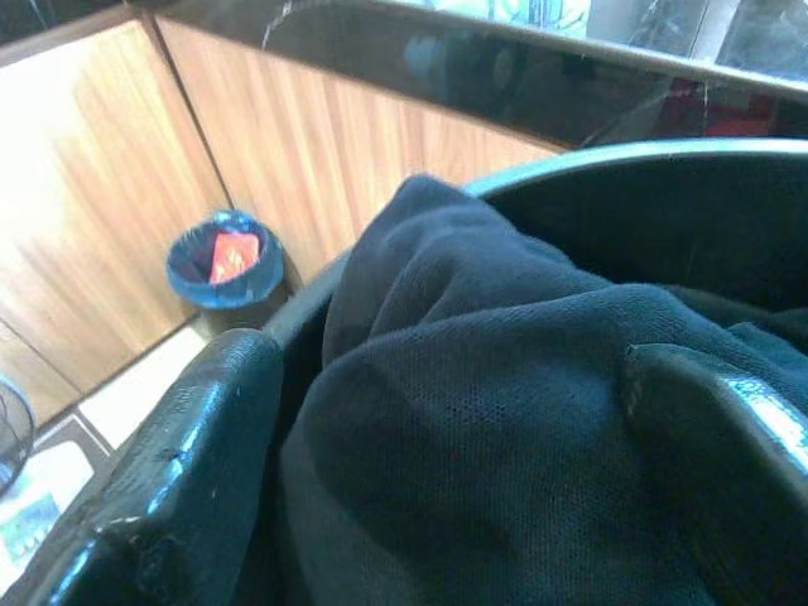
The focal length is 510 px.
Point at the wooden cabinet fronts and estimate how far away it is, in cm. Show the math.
Pixel: (115, 215)
Edges: (113, 25), (113, 374)
Apparent size = 374 - 25 = 349 px
True size ≈ 69.8 cm
Depth = focal length · true size / apparent size = 510 · 69.8 / 349 = 102.0 cm
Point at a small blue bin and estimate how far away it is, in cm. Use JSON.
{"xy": [225, 259], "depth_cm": 103.7}
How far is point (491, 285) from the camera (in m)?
0.109
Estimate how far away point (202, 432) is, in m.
0.066
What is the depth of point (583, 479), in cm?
8.8
